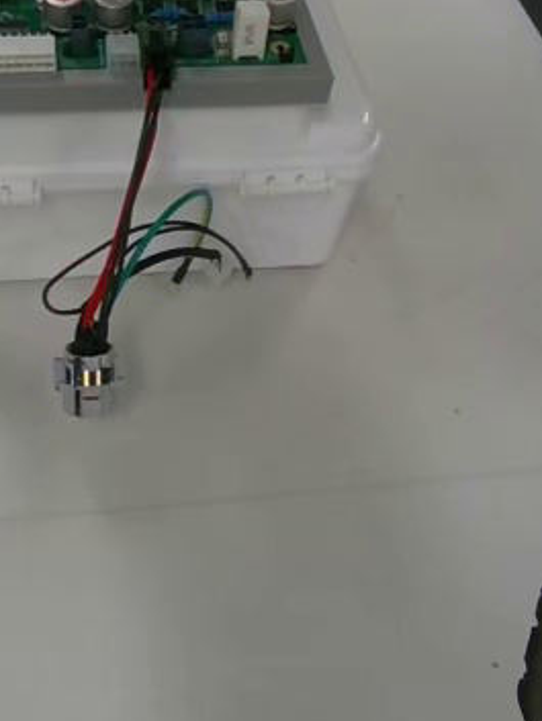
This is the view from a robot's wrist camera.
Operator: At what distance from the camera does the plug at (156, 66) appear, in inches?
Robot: 13.0 inches
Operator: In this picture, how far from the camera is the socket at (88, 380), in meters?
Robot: 0.365 meters
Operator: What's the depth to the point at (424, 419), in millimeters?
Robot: 447 millimeters
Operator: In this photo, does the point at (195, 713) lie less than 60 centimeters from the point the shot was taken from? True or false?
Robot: true
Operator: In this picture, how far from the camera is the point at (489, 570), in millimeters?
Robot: 409 millimeters
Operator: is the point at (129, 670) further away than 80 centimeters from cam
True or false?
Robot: false
